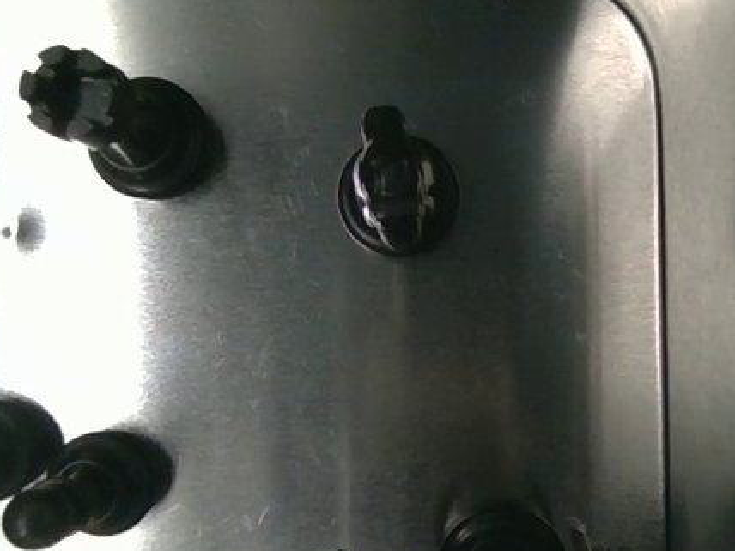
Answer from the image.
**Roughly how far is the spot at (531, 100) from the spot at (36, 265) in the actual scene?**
roughly 0.079 metres

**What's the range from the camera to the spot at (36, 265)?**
roughly 0.119 metres

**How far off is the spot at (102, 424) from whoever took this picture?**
roughly 0.117 metres

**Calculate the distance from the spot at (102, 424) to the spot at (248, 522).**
roughly 0.027 metres

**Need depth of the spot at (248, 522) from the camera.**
roughly 0.115 metres

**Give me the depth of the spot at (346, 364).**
roughly 0.114 metres

